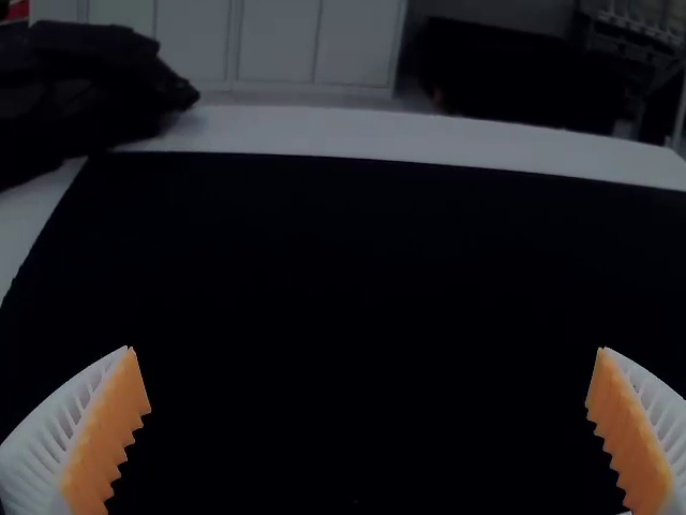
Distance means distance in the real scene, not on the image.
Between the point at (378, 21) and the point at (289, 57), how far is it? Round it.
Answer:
roughly 58 cm
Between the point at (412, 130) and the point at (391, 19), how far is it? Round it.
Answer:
roughly 263 cm
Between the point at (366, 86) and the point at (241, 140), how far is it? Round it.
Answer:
roughly 282 cm
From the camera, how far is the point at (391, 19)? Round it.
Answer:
roughly 328 cm
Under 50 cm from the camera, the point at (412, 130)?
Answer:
no
